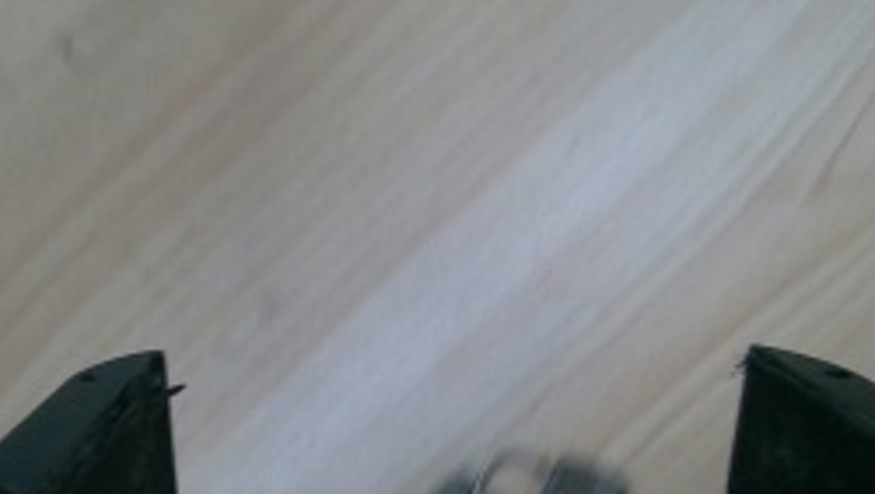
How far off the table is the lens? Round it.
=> 7 in
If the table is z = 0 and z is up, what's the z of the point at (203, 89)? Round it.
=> 0 in
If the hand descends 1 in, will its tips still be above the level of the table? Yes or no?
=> yes
